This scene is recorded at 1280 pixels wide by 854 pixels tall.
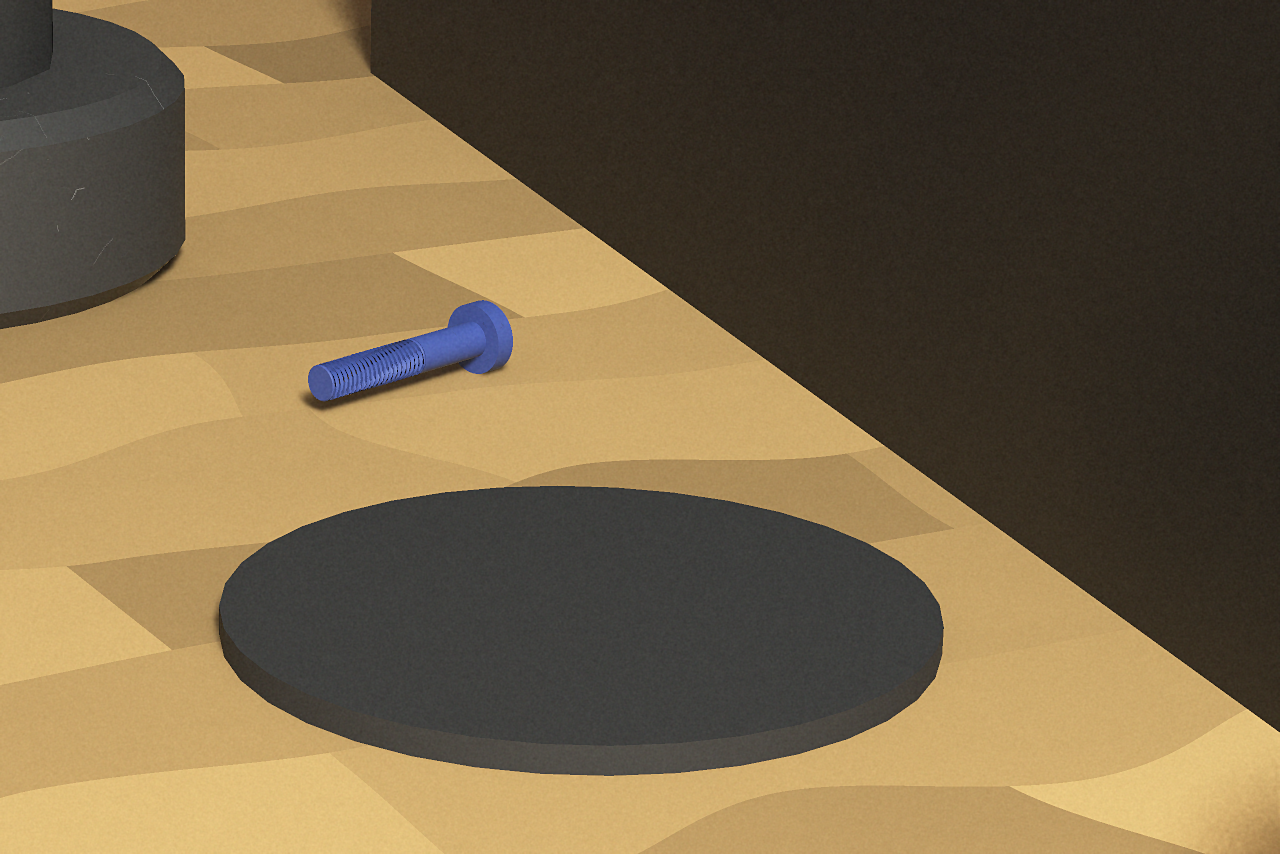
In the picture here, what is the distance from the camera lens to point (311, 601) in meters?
0.55

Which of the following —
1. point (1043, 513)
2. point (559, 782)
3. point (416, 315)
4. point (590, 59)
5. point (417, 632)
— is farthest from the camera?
point (590, 59)

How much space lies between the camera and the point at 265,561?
0.56m

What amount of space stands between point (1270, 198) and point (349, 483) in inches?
6.15

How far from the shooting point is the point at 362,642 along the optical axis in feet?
1.75

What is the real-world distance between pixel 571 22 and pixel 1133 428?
0.700 feet

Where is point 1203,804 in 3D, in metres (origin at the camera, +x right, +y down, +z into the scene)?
(0.069, 0.046, 0.503)

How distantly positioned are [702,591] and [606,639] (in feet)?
0.07

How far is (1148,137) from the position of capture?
544 millimetres

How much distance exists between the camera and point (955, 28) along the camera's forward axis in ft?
1.95

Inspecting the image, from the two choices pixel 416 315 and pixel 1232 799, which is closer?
pixel 1232 799

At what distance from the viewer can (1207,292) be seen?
1.750 feet

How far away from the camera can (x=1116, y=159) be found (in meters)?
0.55

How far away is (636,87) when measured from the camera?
713 millimetres

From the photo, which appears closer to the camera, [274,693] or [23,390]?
[274,693]

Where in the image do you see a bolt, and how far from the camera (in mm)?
(460,343), 651 mm

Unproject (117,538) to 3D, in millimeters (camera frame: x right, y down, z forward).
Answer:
(-74, 16, 581)

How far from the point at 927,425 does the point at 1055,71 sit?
0.231 ft
